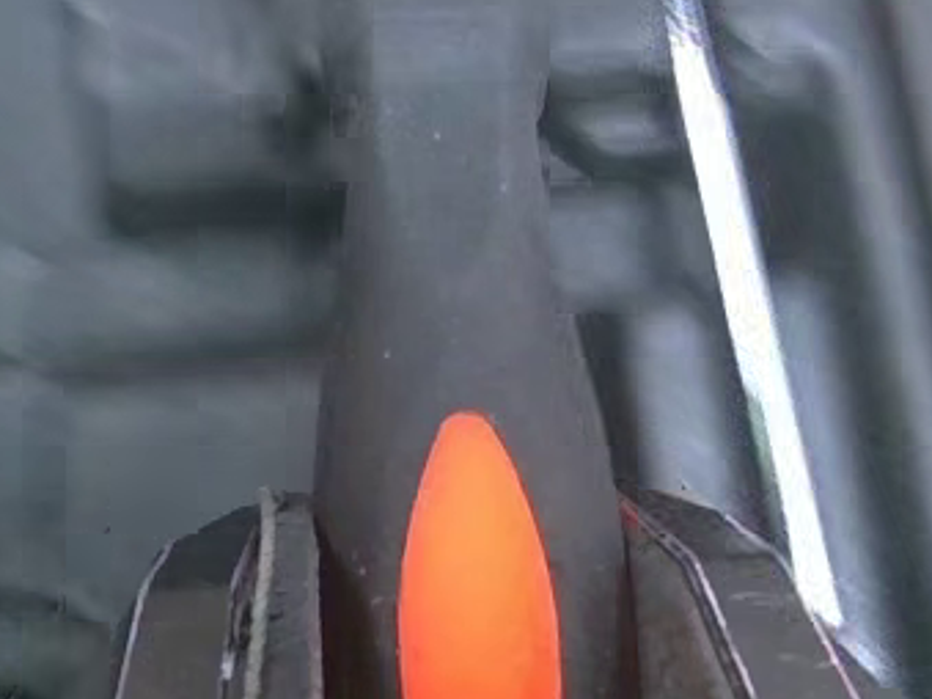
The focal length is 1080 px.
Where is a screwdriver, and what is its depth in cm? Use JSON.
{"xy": [476, 653], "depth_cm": 7.0}
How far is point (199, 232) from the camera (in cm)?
12.5
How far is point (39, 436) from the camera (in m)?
0.116
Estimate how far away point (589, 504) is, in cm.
7.5
